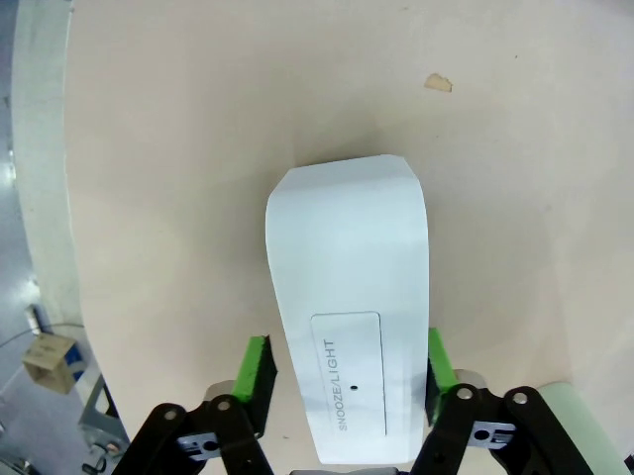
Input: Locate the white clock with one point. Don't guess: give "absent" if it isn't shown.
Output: (347,238)
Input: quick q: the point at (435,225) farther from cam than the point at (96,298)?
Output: no
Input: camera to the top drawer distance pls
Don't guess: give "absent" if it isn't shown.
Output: absent
